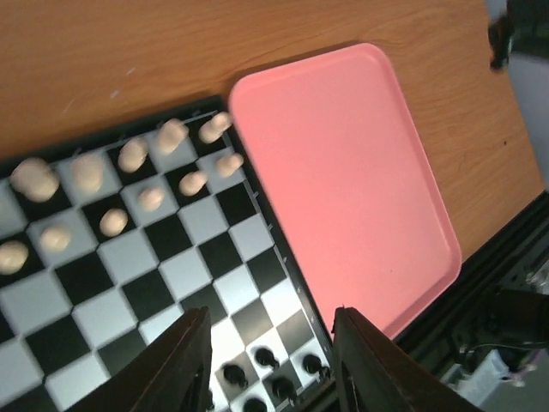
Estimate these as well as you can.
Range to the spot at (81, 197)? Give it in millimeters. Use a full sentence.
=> Along the camera's viewing axis, the spot at (81, 197) is 235 millimeters out.
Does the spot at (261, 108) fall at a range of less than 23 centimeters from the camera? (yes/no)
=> No
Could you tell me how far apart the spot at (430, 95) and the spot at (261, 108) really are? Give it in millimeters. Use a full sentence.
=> The Euclidean distance from the spot at (430, 95) to the spot at (261, 108) measures 259 millimeters.
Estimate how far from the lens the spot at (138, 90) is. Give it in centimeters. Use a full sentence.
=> Seen from the camera, the spot at (138, 90) lies at a depth of 27.6 centimeters.
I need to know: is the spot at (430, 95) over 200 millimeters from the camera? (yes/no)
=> Yes
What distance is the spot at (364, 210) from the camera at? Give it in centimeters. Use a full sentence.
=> The spot at (364, 210) is at a depth of 37.2 centimeters.
